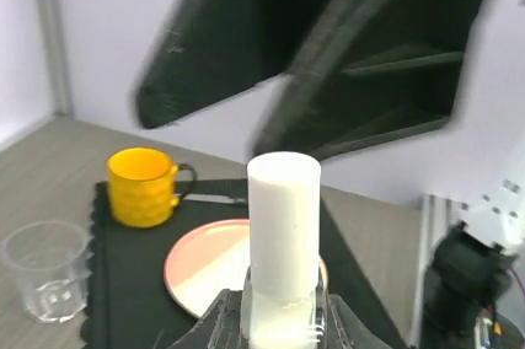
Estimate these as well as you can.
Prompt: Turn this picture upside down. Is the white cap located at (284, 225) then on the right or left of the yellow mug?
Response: left

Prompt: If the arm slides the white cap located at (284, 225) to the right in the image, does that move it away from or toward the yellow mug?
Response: away from

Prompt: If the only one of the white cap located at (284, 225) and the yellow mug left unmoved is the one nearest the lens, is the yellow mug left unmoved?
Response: no

